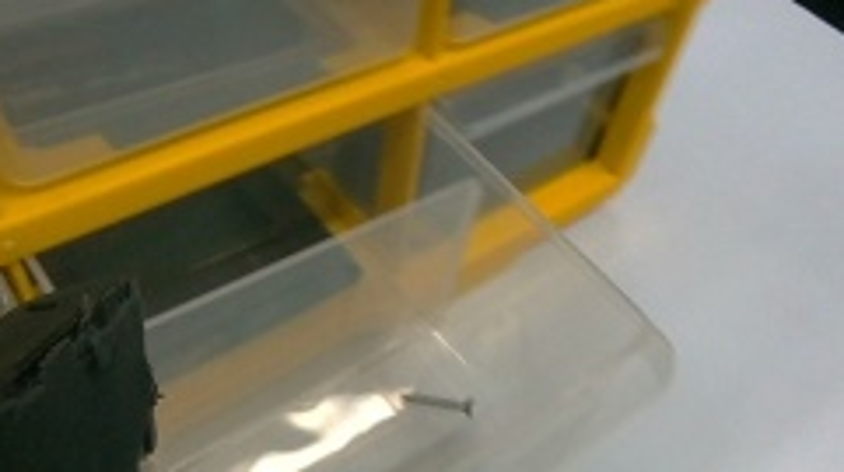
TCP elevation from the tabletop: 15.8 cm
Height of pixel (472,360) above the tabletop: 0.0 cm
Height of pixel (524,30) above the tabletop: 11.7 cm
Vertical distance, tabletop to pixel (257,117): 11.9 cm
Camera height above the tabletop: 24.8 cm
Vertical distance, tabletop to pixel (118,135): 12.7 cm
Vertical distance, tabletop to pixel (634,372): 10.2 cm
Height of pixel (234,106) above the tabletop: 12.4 cm
